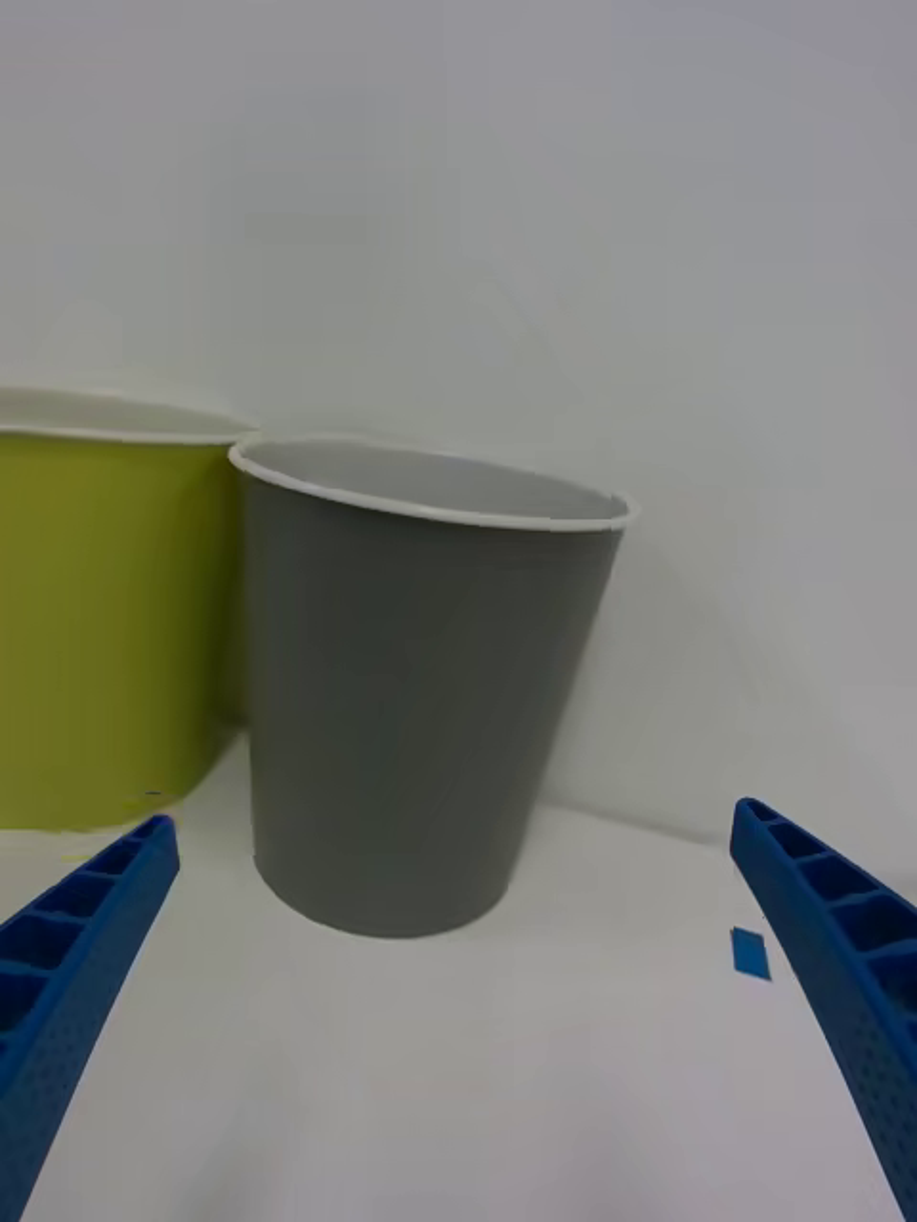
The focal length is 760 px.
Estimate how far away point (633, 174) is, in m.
0.42
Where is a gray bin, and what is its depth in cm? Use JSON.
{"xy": [413, 707], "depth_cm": 33.6}
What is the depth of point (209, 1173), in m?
0.27
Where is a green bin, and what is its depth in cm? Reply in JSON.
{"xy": [96, 629], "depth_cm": 38.6}
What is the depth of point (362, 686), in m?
0.33
